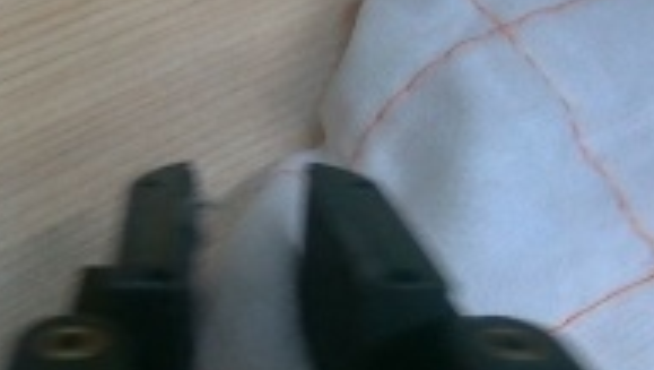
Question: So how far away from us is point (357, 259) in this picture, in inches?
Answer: 3.1 inches

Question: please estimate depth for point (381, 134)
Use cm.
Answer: 10.6 centimetres

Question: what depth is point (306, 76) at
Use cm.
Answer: 14.7 centimetres

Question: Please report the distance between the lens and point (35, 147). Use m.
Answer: 0.124 metres

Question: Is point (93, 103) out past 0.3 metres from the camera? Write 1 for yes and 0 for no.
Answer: 0

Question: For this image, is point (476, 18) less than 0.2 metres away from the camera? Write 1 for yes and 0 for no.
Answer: 1

